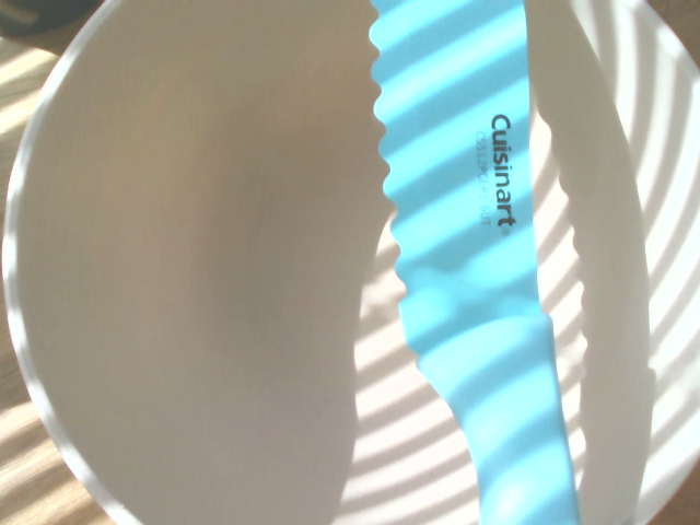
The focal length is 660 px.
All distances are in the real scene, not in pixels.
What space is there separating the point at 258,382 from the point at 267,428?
17 mm

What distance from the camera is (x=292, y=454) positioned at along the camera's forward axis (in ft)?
0.75

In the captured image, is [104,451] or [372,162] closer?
[104,451]

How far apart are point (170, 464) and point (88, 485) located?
3.2 cm

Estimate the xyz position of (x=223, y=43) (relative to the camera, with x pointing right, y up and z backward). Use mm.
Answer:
(-40, 68, -212)

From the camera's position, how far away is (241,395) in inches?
9.07

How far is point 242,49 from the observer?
21.8 cm

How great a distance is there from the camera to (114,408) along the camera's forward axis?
0.607 feet

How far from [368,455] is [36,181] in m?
0.14

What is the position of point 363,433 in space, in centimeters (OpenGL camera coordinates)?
(0.5, -6.5, -24.5)

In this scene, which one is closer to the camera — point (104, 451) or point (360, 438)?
point (104, 451)

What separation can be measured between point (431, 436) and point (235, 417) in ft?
0.24

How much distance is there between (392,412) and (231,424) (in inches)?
2.39

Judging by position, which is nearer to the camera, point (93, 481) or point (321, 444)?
point (93, 481)

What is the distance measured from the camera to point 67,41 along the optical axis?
26.7 cm

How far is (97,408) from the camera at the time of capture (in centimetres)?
17.9

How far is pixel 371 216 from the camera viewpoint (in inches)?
10.12

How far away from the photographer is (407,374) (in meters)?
0.25

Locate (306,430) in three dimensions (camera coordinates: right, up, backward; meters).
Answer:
(-0.016, -0.062, -0.237)

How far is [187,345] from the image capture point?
0.22 meters

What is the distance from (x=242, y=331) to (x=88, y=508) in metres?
0.09
